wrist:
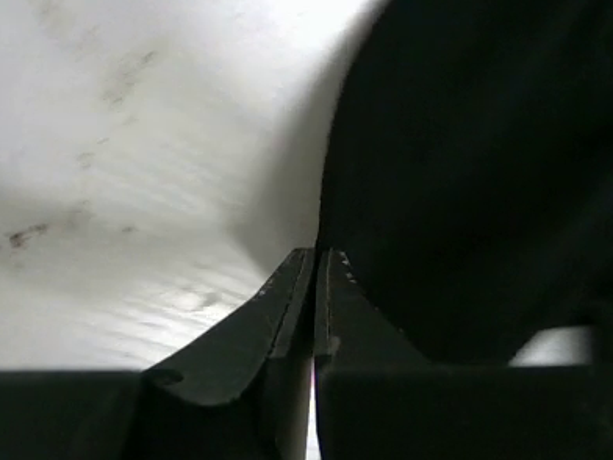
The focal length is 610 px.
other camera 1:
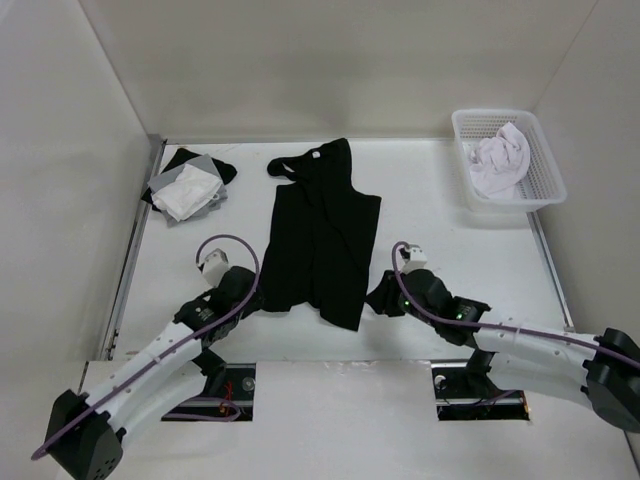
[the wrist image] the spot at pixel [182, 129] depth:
16.1 cm
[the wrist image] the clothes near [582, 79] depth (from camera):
19.4 cm
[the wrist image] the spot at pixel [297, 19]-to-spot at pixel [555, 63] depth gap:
2.8 cm
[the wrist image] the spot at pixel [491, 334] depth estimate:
20.4 cm
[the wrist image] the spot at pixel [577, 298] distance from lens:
21.6 cm
